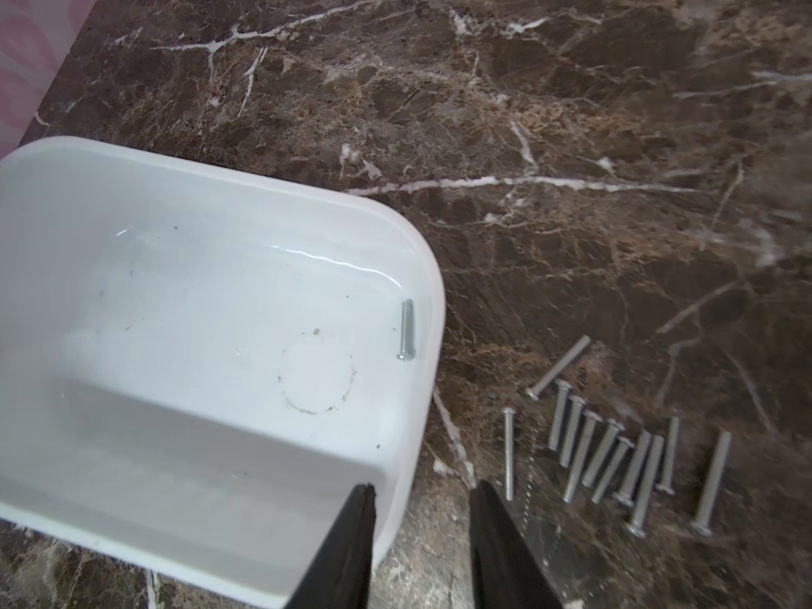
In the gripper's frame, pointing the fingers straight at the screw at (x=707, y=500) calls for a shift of 0.128 m right and 0.051 m down.
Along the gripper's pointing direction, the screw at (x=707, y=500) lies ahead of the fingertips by 0.039 m.
